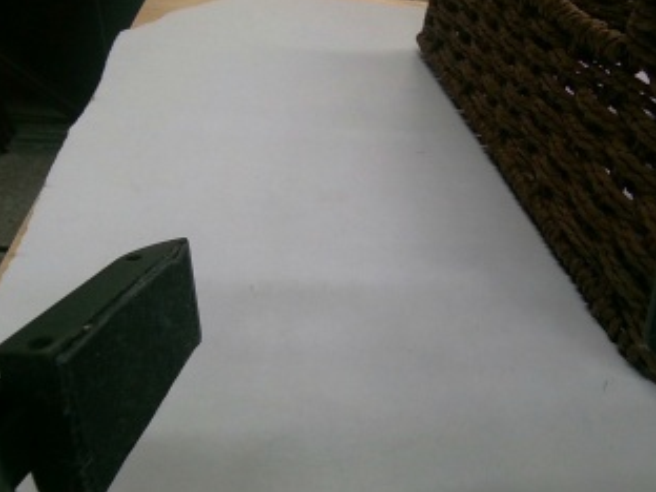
Q1. Which of the surface at [377, 64] or the surface at [297, 209] is the shorter distance from the camera?
A1. The surface at [297, 209]

Q2. how far is it the surface at [417, 335] to the surface at [297, 209]
[inches] No need to be exact. Spell it out.
A2. Four inches

Q3. Is it the surface at [381, 43] or the surface at [326, 314] that's farther from the camera?
A3. The surface at [381, 43]

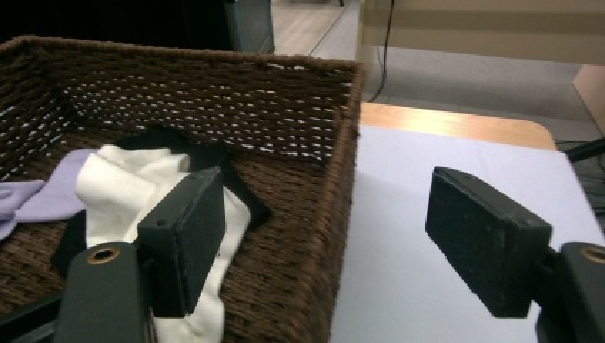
Q4. Which of the surface at [565, 86] or the surface at [381, 175] is the shorter distance from the camera?
A4. The surface at [381, 175]

Q5. how far is it the surface at [485, 29] to the surface at [381, 175]
[inches] No need to be exact. Spell it out.
A5. Fifty inches

Q6. Is it the surface at [199, 252] or the surface at [455, 19] that's farther from the camera?
A6. The surface at [455, 19]

